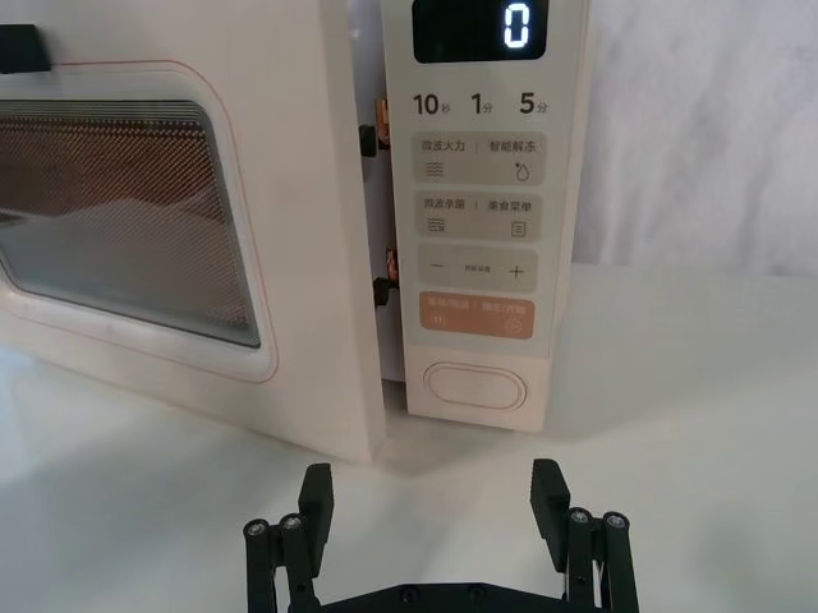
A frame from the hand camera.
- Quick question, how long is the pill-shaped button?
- 5.6 cm
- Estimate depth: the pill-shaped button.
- 27.8 cm
